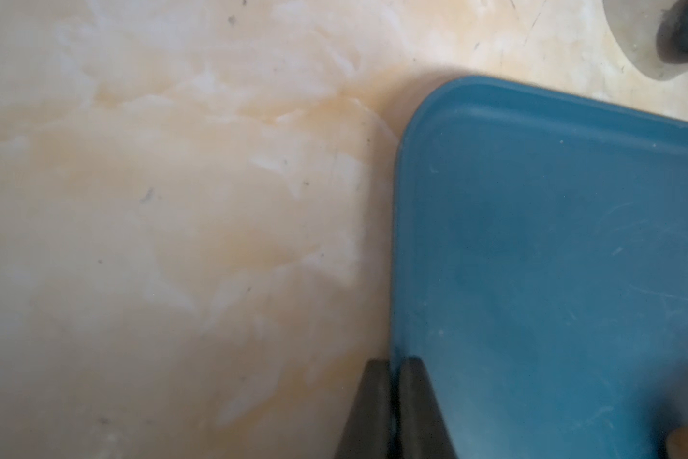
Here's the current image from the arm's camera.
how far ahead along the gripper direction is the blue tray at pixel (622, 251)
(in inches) approximately 1.9 in
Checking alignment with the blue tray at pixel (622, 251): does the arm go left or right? right
